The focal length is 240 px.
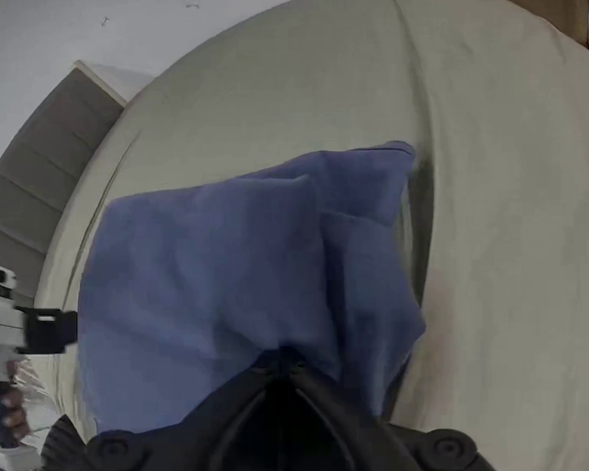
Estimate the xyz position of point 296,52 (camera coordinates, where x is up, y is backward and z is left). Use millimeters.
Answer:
(245, -263, -7)

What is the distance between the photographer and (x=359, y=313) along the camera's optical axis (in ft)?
0.313

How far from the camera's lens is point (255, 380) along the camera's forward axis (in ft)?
0.250

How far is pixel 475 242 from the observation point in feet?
0.313

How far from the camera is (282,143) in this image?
17.9 centimetres

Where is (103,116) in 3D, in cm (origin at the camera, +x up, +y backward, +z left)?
(56.1, -76.8, 84.4)

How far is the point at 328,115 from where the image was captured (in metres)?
0.173

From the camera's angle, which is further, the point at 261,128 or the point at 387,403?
the point at 261,128

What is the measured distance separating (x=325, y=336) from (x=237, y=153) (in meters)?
0.165

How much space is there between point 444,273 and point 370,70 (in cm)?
19.2

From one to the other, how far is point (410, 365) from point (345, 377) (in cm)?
2.9

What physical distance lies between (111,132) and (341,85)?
35.75 inches

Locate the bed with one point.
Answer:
[508,213]

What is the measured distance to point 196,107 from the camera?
30.5 cm

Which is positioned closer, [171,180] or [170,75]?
[171,180]

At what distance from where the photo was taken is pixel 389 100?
15.8 cm

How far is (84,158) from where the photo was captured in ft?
2.262

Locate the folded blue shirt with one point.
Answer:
(222,278)

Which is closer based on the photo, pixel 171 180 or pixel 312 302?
pixel 312 302
